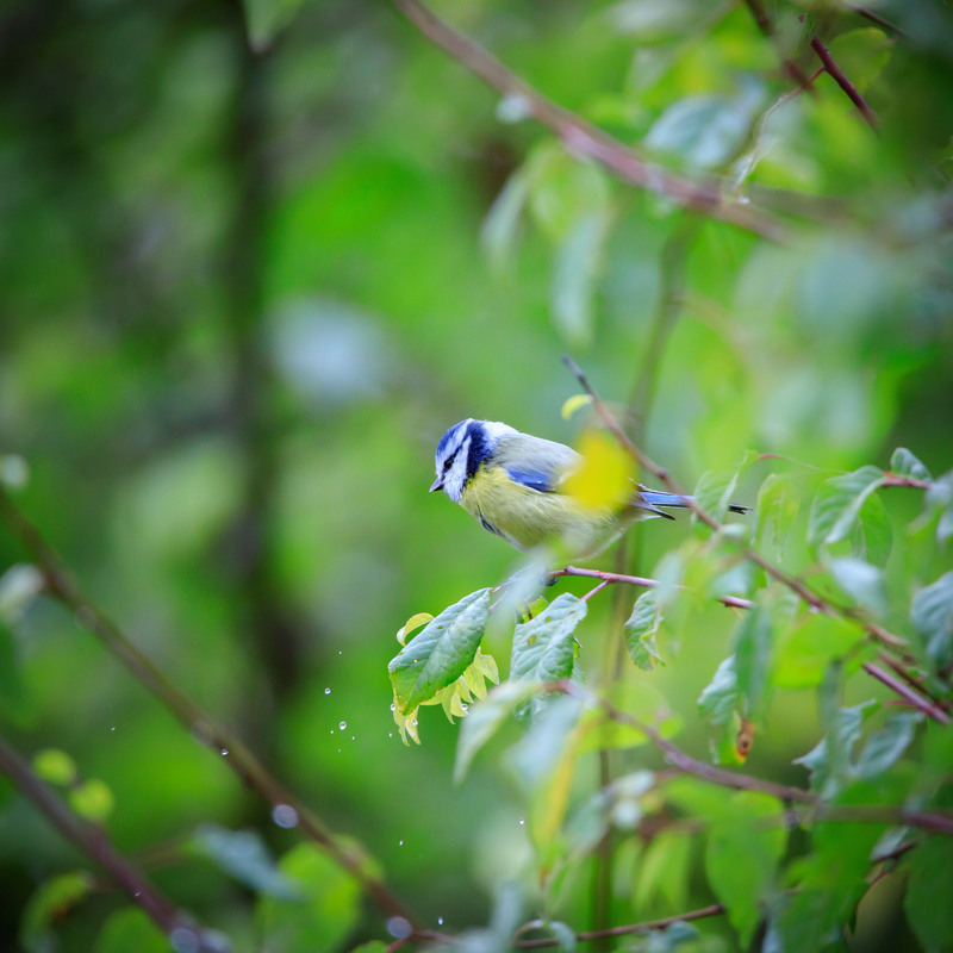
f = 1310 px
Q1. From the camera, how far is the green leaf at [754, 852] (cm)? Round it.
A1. approx. 43 cm

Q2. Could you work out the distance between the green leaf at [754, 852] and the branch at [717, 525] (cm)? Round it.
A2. approx. 11 cm

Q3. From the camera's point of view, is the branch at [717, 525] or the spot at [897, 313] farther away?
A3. the branch at [717, 525]

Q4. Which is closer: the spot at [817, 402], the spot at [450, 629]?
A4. the spot at [817, 402]

